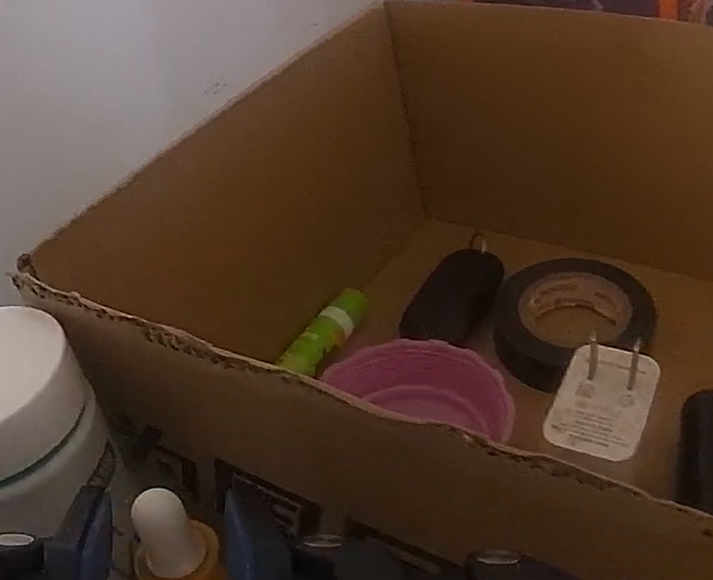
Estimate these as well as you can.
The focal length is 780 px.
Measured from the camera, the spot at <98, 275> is 218 millimeters away.
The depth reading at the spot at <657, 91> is 286 millimeters.
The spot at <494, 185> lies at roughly 352 millimeters from the camera.
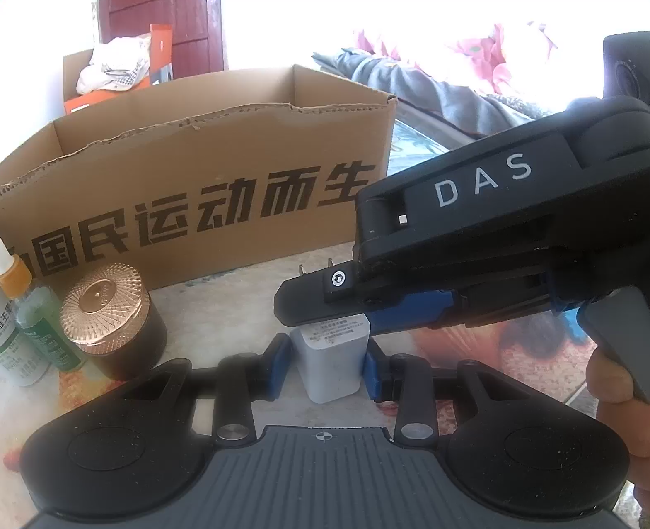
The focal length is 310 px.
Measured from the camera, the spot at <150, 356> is 142 millimeters away.
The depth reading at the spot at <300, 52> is 1622 millimeters.
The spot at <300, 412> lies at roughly 138 millimeters from the camera.
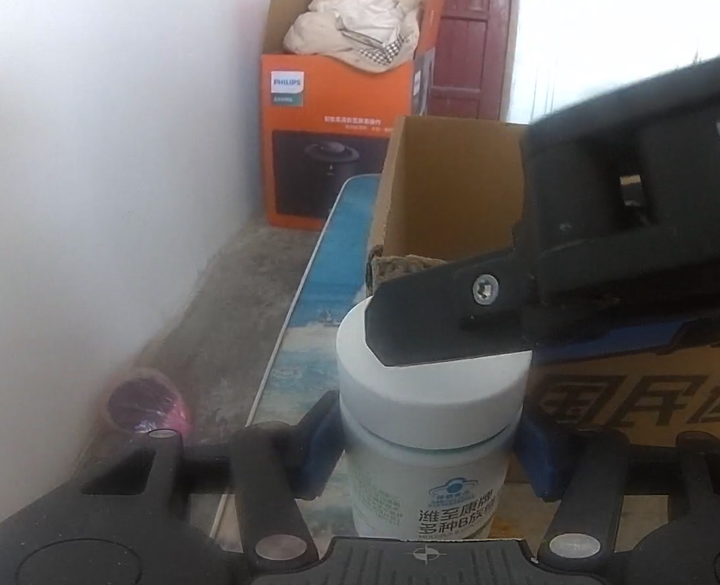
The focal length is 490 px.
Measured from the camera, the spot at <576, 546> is 58 millimeters away.
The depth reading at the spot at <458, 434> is 109 millimeters.
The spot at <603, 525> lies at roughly 62 millimeters from the camera.
